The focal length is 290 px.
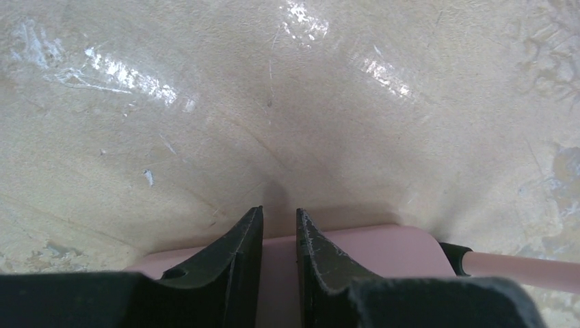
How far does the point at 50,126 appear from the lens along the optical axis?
0.127 metres

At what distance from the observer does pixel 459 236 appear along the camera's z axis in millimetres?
192

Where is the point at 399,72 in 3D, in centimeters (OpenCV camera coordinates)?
(4.9, -4.5, 13.8)

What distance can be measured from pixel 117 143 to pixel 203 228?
2.40 inches

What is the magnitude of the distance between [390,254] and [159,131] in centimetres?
13.0

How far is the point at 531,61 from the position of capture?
0.145m

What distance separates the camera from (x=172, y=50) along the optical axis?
121 millimetres

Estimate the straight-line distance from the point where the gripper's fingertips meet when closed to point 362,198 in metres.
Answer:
0.051

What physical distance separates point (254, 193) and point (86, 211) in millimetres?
85

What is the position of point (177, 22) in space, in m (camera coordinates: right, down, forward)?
(-0.047, -0.058, 0.117)

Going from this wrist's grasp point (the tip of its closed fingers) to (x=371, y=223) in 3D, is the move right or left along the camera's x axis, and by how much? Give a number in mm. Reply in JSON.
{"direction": "right", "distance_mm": 54}

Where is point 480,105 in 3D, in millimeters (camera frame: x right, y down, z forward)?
(97, -32, 152)

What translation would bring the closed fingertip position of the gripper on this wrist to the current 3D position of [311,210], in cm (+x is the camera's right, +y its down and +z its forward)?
(1.7, 0.1, 1.8)

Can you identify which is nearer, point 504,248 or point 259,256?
point 259,256

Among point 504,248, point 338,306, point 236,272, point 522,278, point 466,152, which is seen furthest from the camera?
point 504,248

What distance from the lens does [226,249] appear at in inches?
3.59

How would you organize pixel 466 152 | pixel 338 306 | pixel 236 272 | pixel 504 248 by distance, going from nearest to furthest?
pixel 338 306
pixel 236 272
pixel 466 152
pixel 504 248

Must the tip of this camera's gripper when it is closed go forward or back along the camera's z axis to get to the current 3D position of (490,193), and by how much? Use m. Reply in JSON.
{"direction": "forward", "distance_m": 0.031}

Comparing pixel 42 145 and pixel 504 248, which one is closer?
pixel 42 145

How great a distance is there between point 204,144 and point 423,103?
0.110 meters

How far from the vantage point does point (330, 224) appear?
0.566 feet

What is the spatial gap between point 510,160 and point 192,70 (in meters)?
0.180

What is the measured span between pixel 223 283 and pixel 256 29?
0.100 meters

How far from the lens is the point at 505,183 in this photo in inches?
7.00

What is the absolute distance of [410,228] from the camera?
0.554ft

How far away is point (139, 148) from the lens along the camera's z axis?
5.40 inches
